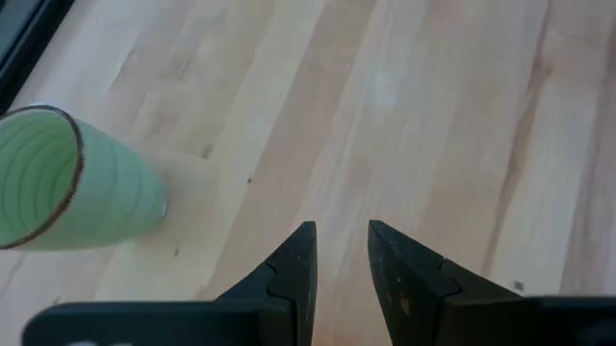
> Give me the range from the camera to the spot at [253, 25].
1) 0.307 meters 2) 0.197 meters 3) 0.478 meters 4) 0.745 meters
1) 0.307 meters
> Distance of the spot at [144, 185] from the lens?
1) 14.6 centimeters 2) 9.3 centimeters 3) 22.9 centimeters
3) 22.9 centimeters
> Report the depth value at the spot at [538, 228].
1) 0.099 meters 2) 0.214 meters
2) 0.214 meters
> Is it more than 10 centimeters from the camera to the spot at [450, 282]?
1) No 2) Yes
1) No
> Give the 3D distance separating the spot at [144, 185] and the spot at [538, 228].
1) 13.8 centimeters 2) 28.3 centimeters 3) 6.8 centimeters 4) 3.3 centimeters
2) 28.3 centimeters
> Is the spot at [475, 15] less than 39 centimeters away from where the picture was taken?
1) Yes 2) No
1) Yes
